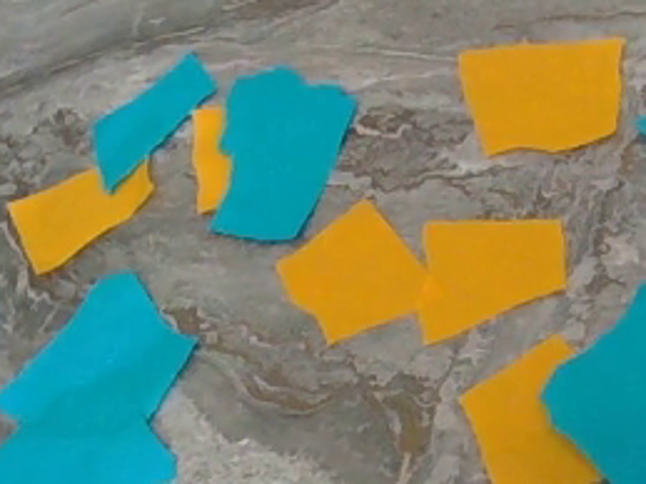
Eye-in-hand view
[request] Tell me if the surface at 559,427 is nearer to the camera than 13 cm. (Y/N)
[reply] N
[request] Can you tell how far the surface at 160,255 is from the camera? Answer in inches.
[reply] 15.8
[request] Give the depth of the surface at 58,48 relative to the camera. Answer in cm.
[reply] 51.6
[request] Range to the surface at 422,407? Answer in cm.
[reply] 31.8
